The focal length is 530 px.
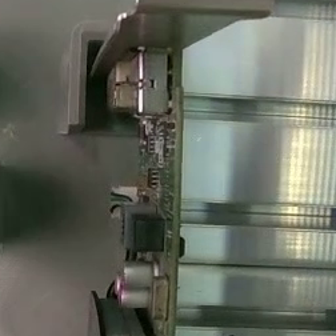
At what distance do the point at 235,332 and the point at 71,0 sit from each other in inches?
5.49

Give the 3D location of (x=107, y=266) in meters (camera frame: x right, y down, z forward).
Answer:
(-0.022, 0.036, 0.192)

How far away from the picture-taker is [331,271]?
212mm

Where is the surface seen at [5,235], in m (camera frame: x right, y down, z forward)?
(-0.059, 0.025, 0.185)

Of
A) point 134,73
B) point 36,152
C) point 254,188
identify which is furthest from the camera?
point 254,188

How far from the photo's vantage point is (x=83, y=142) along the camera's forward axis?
7.50 inches

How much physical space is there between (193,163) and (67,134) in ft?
0.162

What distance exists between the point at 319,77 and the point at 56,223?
11.3 cm

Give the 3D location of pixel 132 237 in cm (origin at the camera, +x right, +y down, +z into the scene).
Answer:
(-0.8, 1.7, 12.5)

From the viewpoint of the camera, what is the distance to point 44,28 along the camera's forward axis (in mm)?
188

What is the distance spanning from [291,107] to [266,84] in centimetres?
1.3

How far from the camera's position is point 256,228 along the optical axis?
0.681 feet

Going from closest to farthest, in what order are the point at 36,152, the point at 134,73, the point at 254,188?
the point at 134,73 → the point at 36,152 → the point at 254,188

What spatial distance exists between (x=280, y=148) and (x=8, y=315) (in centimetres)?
12.0

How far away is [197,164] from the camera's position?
0.668ft

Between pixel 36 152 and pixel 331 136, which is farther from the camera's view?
pixel 331 136

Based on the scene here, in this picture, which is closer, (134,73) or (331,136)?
(134,73)

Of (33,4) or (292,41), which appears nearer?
(33,4)

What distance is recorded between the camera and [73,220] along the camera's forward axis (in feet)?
0.623

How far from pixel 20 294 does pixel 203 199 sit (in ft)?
0.254

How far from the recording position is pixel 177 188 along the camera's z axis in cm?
11.5

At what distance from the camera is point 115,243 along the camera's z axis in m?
0.193

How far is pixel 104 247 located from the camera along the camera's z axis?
19.2 cm
